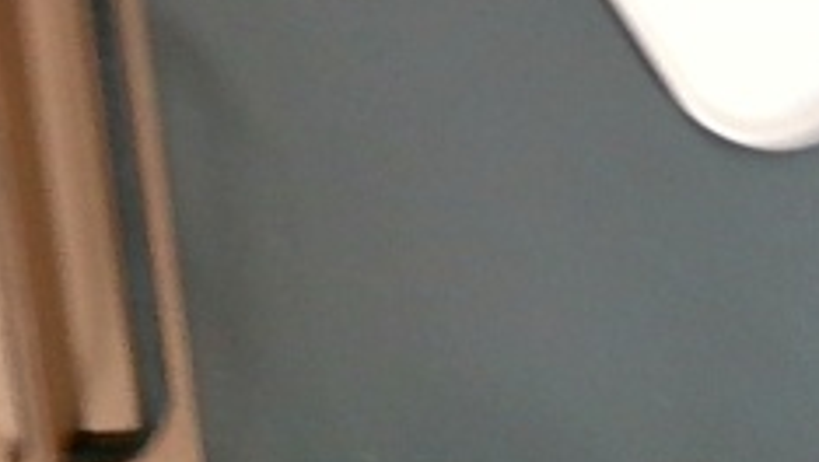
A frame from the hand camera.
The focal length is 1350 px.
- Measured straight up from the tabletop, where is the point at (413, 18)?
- 0.0 cm
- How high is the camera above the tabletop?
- 48.0 cm
